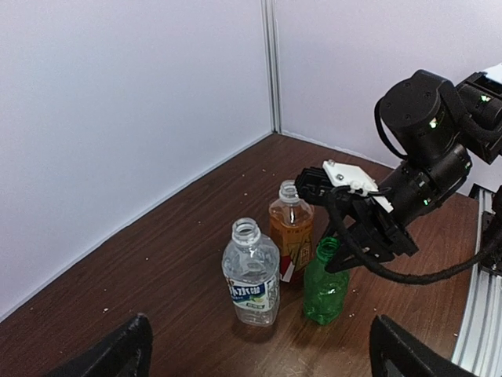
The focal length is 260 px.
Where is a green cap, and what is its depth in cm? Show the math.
Location: (328, 245)
Opposite edges: (319, 260), (333, 237)
Size in the image = √((333 - 319)² + (260 - 237)²) = 27 px
Physical size ≈ 3.2 cm
Distance = focal length · physical size / size in the image = 260 · 3.2 / 27 = 30.8 cm
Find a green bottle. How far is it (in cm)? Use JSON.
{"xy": [326, 288], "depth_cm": 31.3}
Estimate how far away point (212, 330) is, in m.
0.377
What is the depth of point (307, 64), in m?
0.751
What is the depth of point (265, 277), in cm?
29.4
